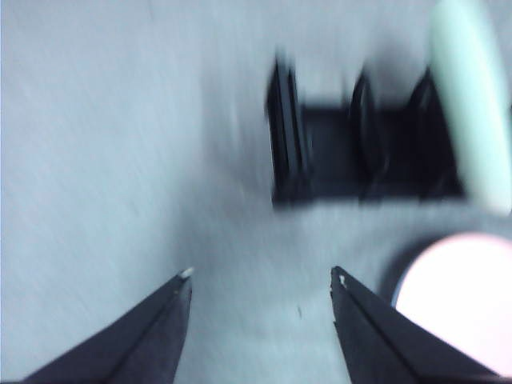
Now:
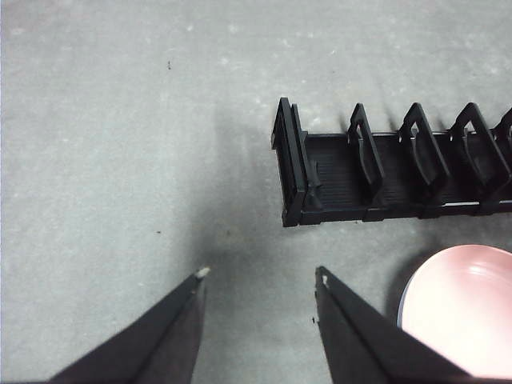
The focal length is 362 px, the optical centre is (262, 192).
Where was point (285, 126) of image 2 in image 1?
[280, 95]
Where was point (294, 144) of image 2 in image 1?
[290, 118]
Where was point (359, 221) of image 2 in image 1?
[355, 205]
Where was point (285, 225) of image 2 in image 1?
[274, 205]
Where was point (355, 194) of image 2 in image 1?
[353, 173]
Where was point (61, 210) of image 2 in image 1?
[22, 179]
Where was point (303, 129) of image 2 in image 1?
[300, 100]
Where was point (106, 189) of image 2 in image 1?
[75, 157]
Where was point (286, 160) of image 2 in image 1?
[280, 134]
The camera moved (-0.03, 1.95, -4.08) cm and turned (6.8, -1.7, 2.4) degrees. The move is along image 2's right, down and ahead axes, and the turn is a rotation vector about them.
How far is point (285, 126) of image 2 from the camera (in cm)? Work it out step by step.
Match in image 1: (280, 95)
Lens distortion: small
Without the rotation = (280, 95) rotated by (-6.8, 1.7, -2.4) degrees = (287, 139)
Shift in y = 139 - 126 = 13 px
Pixels from centre = 139 - 192 = -53 px
Depth = (focal length * move down - pixels from centre * move ahead) / shift = (362 * 1.95 - (-53) * (-4.08)) / 13 = (705.9 - 216.24) / 13 = 489.66 / 13 = 37.7 cm
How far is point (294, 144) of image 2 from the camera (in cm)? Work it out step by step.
Match in image 1: (290, 118)
Lens distortion: small
Without the rotation = (290, 118) rotated by (-6.8, 1.7, -2.4) degrees = (298, 160)
Shift in y = 160 - 144 = 16 px
Pixels from centre = 160 - 192 = -32 px
Depth = (focal length * move down - pixels from centre * move ahead) / shift = (362 * 1.95 - (-32) * (-4.08)) / 16 = (705.9 - 130.56) / 16 = 575.34 / 16 = 36.0 cm
